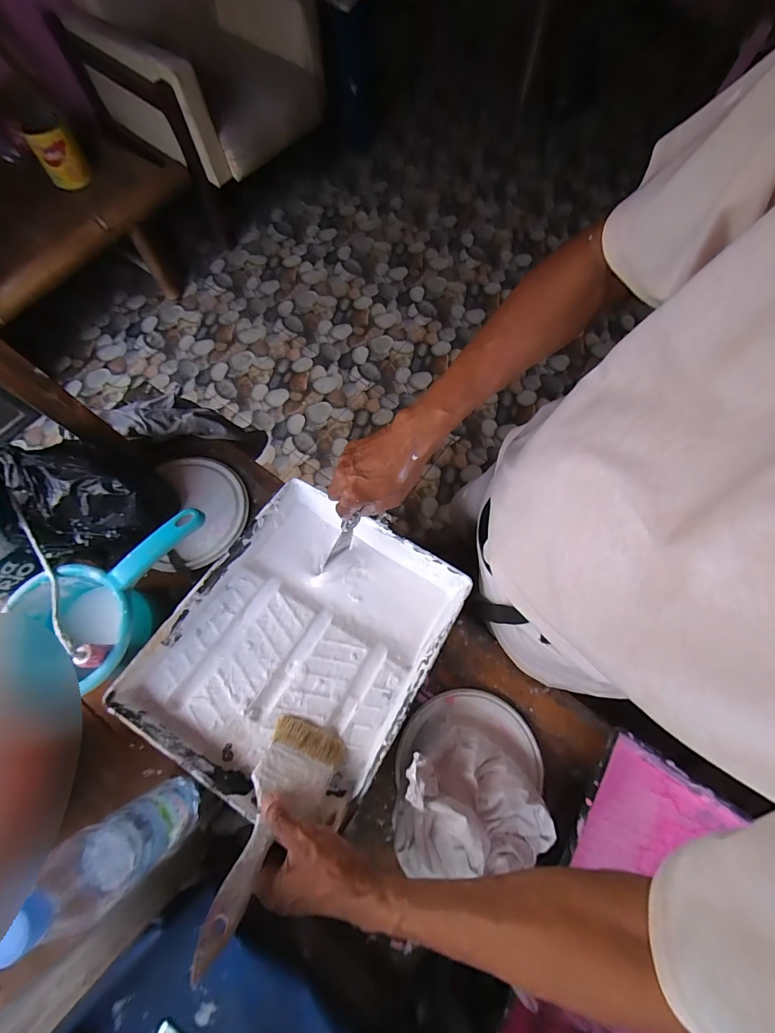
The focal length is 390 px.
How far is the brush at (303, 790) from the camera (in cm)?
37.3
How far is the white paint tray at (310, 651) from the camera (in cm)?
49.5
